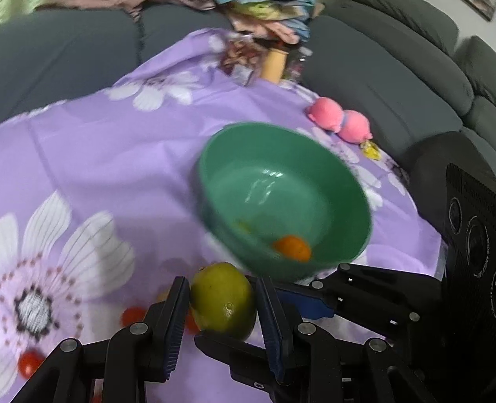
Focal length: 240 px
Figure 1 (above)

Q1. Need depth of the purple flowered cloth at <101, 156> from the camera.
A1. About 280 millimetres from the camera.

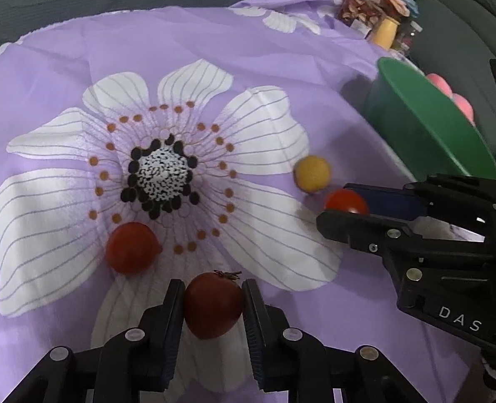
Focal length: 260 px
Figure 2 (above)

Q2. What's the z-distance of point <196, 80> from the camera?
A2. Depth: 190 millimetres.

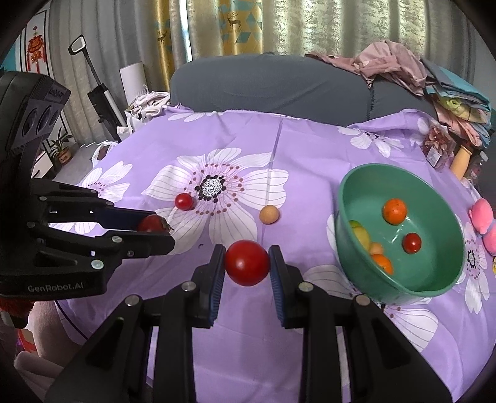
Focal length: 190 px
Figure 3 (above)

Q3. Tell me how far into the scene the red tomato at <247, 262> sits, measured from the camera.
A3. Close to 104 millimetres.

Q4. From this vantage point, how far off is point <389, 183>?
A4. It's 239 millimetres away.

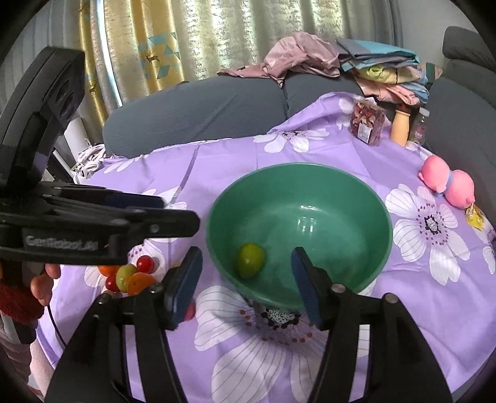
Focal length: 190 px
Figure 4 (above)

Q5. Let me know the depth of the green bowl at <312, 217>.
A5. Around 275 millimetres.

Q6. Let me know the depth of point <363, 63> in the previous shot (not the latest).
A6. 407 millimetres or so.

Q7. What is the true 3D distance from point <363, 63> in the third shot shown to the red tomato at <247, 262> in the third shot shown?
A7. Straight line: 689 millimetres.

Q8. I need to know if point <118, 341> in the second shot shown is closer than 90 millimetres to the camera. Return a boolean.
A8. True

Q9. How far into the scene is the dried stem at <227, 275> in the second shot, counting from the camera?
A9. 113 millimetres.

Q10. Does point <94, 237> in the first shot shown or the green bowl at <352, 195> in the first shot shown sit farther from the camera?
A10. I'd go with the green bowl at <352, 195> in the first shot shown.

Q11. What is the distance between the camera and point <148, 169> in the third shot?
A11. 363 millimetres, roughly.

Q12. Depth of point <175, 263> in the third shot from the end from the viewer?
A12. Point <175, 263> in the third shot from the end sits about 136 millimetres away.

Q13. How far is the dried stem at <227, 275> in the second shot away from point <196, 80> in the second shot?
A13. Estimated: 157 millimetres.

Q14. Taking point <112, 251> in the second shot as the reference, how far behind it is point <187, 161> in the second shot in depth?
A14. By about 45 millimetres.

